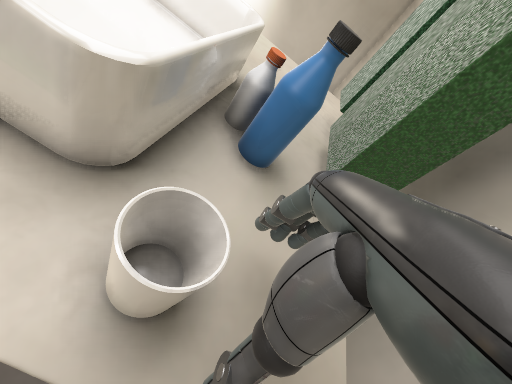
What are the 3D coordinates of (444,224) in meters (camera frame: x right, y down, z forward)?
(0.053, 0.009, 0.066)

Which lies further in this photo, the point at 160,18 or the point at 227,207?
the point at 160,18

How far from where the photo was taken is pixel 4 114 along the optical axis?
214mm

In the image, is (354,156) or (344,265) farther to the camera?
(354,156)

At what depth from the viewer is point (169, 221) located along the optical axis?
0.20 meters

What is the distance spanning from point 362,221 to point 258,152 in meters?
0.30

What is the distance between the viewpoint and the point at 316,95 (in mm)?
303

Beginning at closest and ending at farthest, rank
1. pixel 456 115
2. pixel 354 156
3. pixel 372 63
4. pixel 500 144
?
pixel 456 115 < pixel 354 156 < pixel 500 144 < pixel 372 63

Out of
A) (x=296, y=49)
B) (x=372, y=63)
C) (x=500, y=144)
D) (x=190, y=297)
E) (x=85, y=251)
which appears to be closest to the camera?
(x=85, y=251)

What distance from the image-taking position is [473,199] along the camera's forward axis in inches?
16.69

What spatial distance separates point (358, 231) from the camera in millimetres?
84

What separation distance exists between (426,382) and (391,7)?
89.55 inches

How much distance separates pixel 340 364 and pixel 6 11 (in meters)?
0.43

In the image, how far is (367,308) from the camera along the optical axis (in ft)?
0.26

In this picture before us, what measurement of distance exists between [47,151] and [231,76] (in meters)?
0.34

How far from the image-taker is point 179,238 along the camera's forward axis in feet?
0.71

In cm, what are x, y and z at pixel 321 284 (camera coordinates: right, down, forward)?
(2.3, 3.3, 8.2)

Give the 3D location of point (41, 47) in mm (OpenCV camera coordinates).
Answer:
(-147, -99, 160)

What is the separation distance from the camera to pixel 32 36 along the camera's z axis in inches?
6.16

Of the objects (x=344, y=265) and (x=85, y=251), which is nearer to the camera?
(x=344, y=265)

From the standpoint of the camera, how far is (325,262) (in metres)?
0.08

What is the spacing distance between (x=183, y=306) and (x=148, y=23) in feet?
1.63

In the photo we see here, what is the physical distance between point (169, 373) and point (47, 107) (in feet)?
0.78
